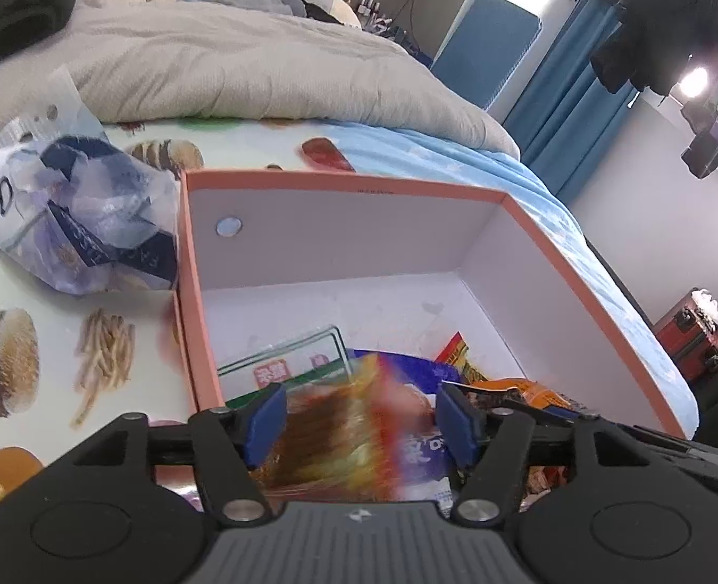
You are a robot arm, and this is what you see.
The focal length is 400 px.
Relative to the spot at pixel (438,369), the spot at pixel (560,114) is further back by 155.0 centimetres.
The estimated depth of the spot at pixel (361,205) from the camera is 31.3 centimetres.
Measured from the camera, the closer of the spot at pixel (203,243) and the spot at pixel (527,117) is the spot at pixel (203,243).
